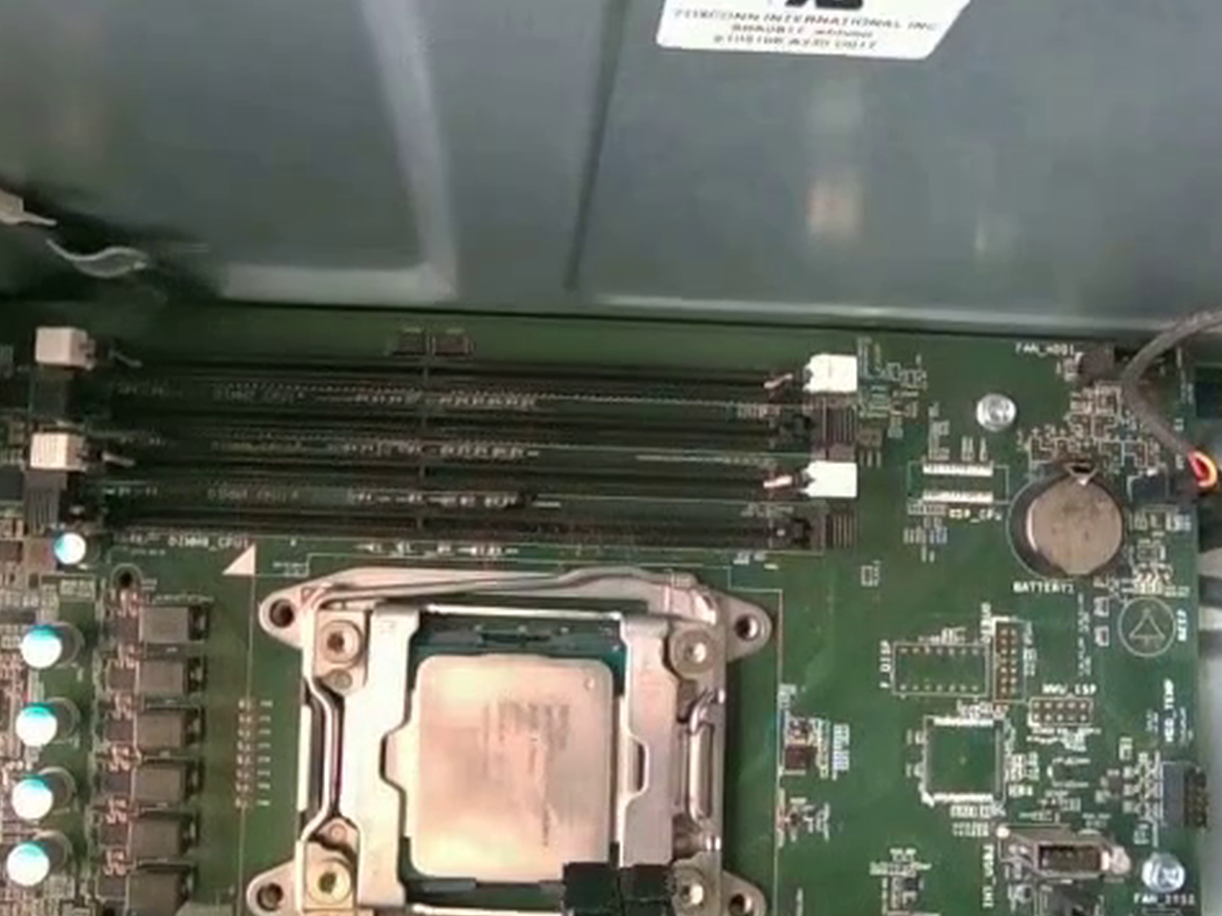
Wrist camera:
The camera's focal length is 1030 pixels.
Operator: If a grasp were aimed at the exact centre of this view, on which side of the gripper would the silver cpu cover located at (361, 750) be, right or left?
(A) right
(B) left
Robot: B
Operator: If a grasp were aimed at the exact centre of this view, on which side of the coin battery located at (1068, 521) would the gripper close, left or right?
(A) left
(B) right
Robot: A
